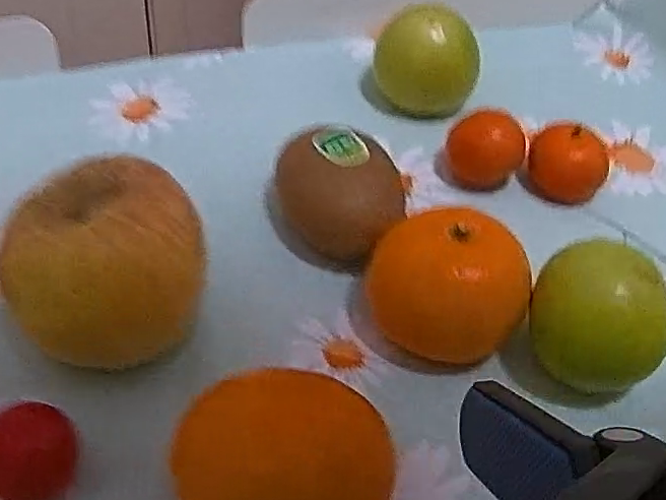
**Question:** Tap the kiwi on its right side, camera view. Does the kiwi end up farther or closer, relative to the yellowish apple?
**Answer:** Closer

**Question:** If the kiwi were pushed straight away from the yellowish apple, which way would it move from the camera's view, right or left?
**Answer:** Right

